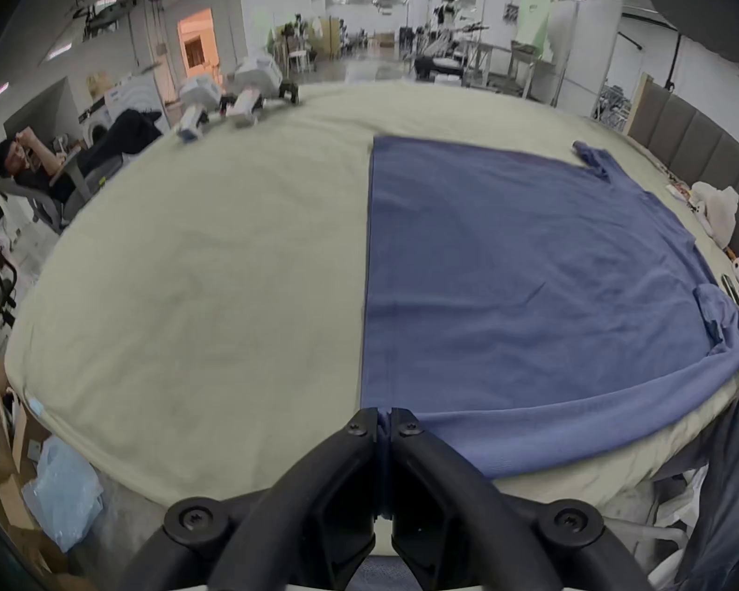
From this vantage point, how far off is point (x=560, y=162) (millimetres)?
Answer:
373 millimetres.
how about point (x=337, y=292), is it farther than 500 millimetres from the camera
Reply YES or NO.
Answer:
NO.
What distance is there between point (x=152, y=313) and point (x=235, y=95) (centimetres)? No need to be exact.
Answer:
73 centimetres.
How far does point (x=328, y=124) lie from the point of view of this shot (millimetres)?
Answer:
456 millimetres.
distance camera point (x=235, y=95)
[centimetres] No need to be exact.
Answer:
57 centimetres.
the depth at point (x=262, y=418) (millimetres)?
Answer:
153 millimetres.
